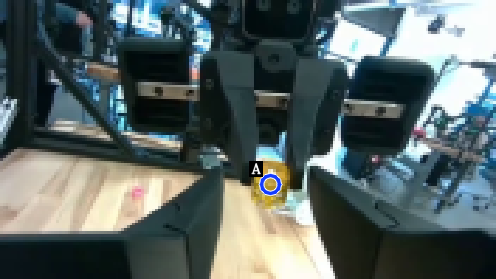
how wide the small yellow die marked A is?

Roughly 1.3cm.

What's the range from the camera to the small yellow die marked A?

Roughly 9.0cm.

